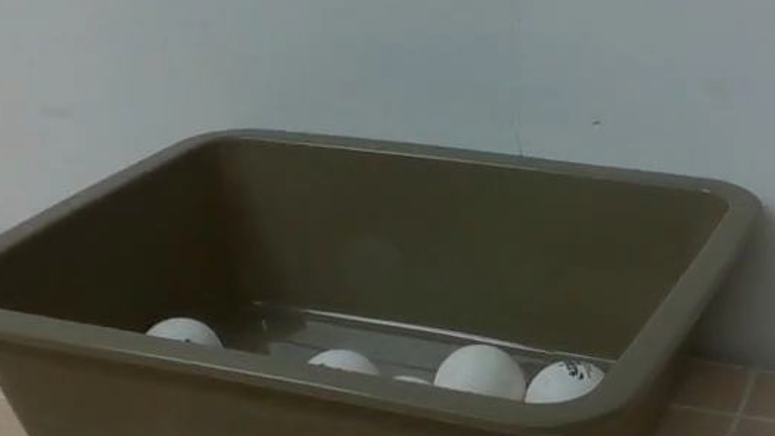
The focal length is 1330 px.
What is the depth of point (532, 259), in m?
0.638
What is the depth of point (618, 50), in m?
0.604
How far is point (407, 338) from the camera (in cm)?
66.5
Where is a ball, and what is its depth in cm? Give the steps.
Position in the image: (481, 366)
Opposite edges: (444, 362), (524, 376)
Apparent size = √((524 − 444)² + (376 − 362)²) = 81 px
True size ≈ 3.5 cm
Distance = focal length × true size ÷ apparent size = 1330 × 3.5 ÷ 81 = 57.5 cm
